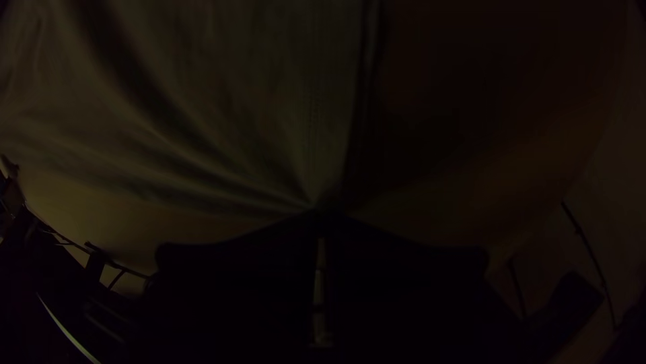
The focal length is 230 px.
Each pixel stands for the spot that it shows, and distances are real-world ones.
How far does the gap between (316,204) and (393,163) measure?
39 mm

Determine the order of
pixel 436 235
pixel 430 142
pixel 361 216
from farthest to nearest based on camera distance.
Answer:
1. pixel 436 235
2. pixel 361 216
3. pixel 430 142

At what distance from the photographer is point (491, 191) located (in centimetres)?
12.2

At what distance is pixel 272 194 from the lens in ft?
0.29

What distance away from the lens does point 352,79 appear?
65mm

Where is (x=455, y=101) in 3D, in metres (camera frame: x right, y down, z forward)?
(0.056, -0.022, 0.083)

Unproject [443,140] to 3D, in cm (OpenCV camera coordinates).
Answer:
(5.6, -0.6, 9.5)

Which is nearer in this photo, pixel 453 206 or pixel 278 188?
pixel 278 188

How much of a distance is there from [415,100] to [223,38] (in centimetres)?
7.1

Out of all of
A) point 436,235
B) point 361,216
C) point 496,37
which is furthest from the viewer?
point 436,235

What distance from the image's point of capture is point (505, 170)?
0.11 meters

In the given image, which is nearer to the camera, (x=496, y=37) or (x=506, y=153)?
(x=496, y=37)

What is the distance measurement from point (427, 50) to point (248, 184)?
83 millimetres

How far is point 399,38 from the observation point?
0.224 feet

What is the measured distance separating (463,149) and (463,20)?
0.06 meters

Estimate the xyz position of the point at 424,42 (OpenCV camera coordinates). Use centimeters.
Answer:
(3.6, -3.9, 6.9)

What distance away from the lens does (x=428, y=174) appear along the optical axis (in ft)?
0.35

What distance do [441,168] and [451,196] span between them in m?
0.03

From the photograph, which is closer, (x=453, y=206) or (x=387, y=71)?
(x=387, y=71)

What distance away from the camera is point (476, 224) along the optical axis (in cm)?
14.5

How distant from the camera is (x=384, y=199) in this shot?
0.382 ft

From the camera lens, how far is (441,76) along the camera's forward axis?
0.08 meters

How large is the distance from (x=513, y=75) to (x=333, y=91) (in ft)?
0.28
